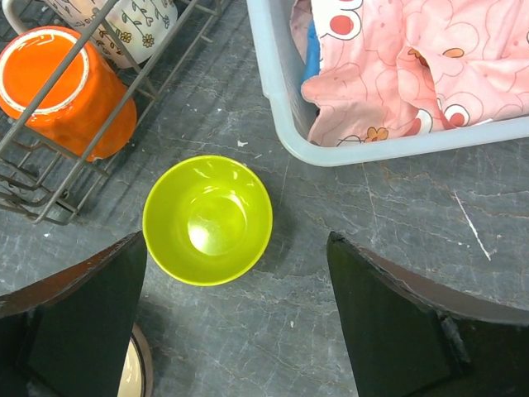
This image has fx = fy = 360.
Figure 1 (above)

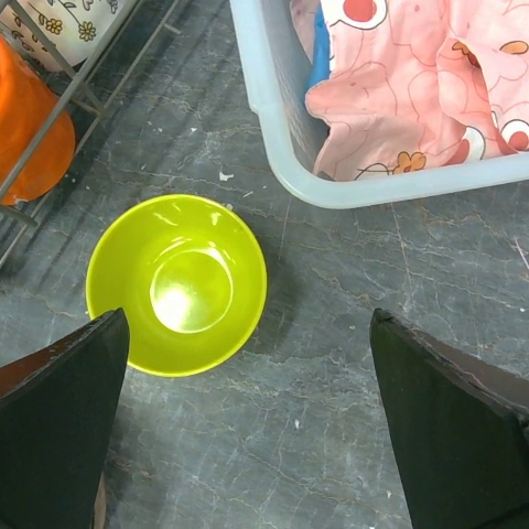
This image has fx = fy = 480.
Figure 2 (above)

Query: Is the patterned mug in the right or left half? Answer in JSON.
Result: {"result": "left"}
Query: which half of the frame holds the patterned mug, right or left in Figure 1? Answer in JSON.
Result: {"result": "left"}
